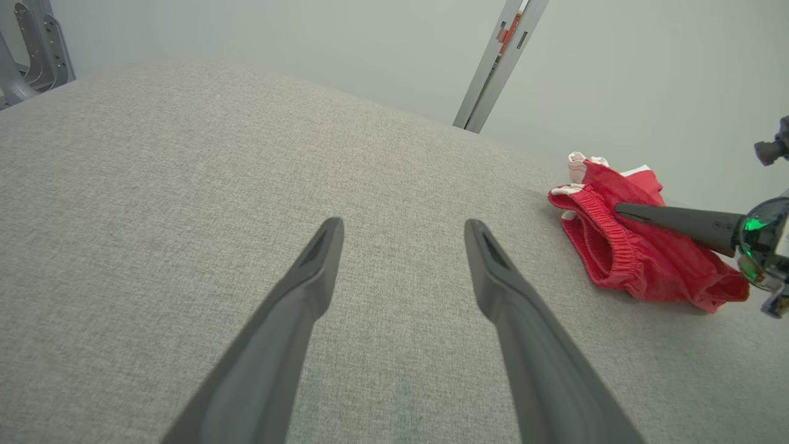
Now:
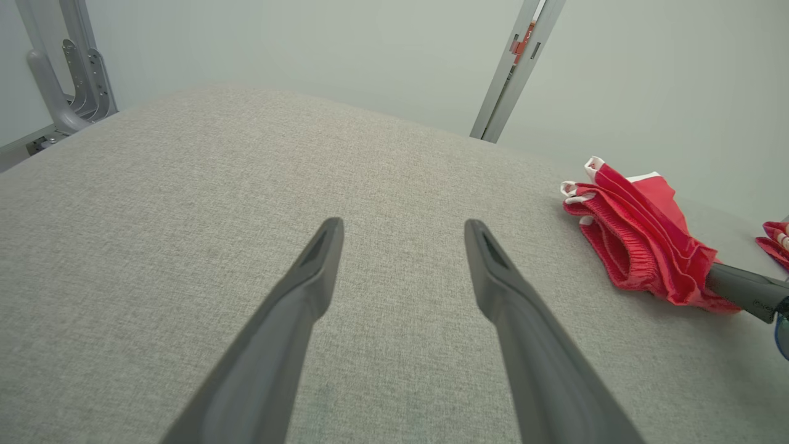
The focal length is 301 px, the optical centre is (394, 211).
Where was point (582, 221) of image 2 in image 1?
[564, 215]
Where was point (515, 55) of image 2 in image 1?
[501, 44]
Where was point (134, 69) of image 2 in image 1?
[96, 39]
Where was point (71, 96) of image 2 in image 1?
[25, 66]
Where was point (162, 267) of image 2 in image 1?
[95, 260]
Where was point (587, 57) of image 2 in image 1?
[573, 49]
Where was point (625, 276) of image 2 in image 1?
[605, 274]
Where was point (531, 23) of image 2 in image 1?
[518, 14]
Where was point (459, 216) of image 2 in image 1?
[436, 208]
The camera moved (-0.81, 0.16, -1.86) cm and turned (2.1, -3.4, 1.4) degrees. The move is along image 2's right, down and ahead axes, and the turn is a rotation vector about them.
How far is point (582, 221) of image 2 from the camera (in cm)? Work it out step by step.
Match in image 1: (564, 215)
Lens distortion: small
Corrected for the turn = (564, 215) rotated by (-2.1, 3.4, -1.4) degrees = (589, 222)
Parallax in x = 589 - 582 = 7 px, too small to triangulate
Depth by eye: about 31.1 cm
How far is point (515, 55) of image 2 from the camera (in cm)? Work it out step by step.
Match in image 1: (501, 44)
Lens distortion: small
Corrected for the turn = (501, 44) rotated by (-2.1, 3.4, -1.4) degrees = (515, 52)
Parallax in y = 52 - 55 = -3 px, too small to triangulate
Depth by eye: about 67.0 cm
